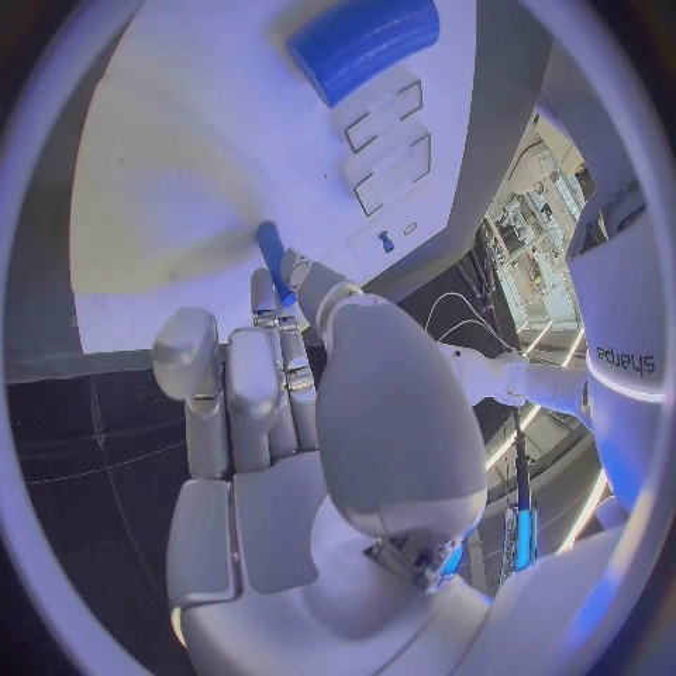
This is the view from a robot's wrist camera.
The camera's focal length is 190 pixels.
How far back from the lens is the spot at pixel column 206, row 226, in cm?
10.9 centimetres
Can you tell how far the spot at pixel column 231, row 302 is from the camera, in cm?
20.2 centimetres
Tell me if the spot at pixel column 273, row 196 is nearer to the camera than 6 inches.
Yes
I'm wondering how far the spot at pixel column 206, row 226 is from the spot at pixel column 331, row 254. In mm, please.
142 millimetres
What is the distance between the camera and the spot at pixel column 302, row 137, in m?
0.091 metres
